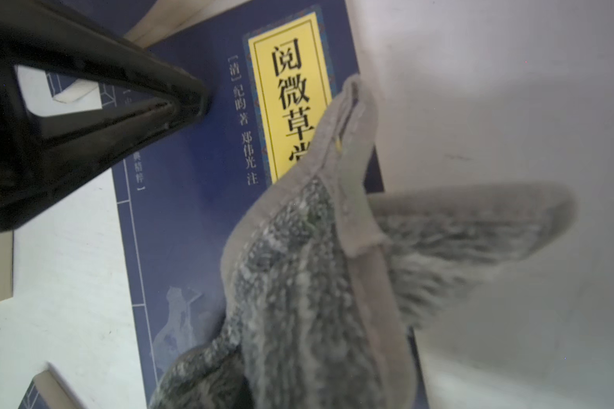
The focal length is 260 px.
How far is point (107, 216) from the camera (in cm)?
15.3
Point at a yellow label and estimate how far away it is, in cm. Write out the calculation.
Position in the image: (288, 60)
Endpoints: (258, 102), (330, 90)
Apparent span = √((330 − 258)² + (102 − 90)²) = 73 px
Actual span ≈ 3.2 cm
Distance from the camera = focal length × actual span / apparent span = 260 × 3.2 / 73 = 11.4 cm
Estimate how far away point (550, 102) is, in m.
0.091
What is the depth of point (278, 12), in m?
0.116
